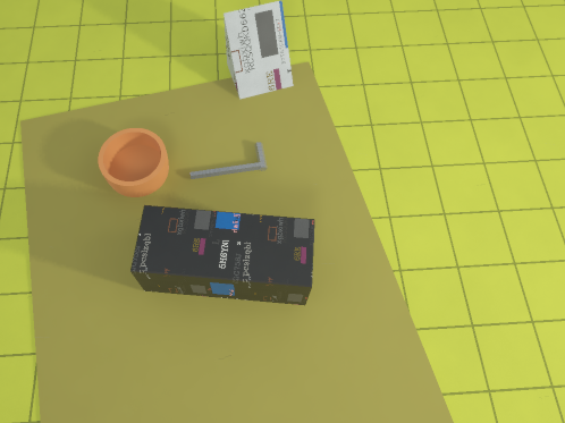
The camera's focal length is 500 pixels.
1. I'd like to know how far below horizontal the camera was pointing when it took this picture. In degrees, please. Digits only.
65
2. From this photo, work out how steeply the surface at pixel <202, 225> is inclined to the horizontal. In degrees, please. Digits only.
0
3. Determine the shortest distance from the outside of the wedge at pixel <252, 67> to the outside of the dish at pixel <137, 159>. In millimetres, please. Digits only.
79
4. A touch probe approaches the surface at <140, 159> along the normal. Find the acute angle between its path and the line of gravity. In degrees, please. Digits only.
0
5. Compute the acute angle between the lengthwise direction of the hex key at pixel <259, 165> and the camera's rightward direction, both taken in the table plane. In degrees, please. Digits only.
11
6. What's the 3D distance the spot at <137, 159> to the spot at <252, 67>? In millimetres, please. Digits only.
119
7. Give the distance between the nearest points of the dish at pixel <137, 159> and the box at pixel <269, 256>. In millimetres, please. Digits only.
30
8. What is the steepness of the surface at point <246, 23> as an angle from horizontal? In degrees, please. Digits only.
56
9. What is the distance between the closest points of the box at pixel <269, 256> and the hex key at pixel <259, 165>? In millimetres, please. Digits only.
44
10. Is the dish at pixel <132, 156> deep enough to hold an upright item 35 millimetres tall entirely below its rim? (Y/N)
N
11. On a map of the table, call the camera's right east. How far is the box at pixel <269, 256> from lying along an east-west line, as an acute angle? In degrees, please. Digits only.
4
